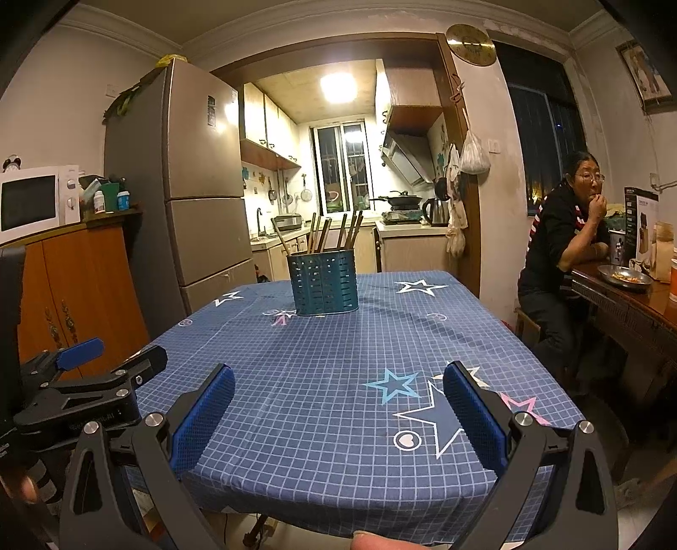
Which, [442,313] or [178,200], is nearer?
[442,313]

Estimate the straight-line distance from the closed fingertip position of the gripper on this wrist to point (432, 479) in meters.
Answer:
0.159

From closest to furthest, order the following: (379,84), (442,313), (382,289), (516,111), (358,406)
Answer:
(358,406) < (442,313) < (382,289) < (516,111) < (379,84)

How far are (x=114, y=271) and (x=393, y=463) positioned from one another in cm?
111.9

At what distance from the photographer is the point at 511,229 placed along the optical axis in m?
1.282

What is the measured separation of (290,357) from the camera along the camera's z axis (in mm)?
418

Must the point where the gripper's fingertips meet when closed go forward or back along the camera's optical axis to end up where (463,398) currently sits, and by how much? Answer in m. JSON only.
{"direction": "back", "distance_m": 0.039}

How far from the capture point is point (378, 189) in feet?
11.214

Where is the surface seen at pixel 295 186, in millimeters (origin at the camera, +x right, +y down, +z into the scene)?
(-594, -1430, 3444)

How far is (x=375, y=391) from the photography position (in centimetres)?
30.9

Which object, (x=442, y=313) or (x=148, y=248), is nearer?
(x=442, y=313)

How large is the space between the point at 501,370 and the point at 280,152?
9.372 ft

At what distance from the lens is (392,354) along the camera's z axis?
0.392 m

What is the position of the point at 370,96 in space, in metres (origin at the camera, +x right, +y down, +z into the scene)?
(0.383, -2.229, 2.415)

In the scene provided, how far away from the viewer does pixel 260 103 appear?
6.338ft

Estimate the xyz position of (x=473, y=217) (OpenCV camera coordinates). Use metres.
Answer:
(0.789, -0.412, 1.331)

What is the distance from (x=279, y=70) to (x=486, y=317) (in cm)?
195.3

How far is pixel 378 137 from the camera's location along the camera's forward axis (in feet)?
10.443

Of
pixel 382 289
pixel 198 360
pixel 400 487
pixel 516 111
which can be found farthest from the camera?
pixel 516 111

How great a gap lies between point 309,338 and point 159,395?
0.954 ft

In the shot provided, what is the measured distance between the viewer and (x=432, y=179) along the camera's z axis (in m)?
2.056

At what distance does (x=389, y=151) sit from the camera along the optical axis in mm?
2487

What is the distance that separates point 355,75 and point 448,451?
279.2cm

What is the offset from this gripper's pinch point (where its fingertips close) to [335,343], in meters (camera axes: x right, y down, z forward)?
(-0.005, 0.060, 0.321)

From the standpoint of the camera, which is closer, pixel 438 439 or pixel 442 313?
pixel 438 439

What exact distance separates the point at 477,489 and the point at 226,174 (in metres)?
1.418

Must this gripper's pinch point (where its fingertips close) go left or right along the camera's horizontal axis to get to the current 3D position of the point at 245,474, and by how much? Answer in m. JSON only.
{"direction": "left", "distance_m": 0.090}
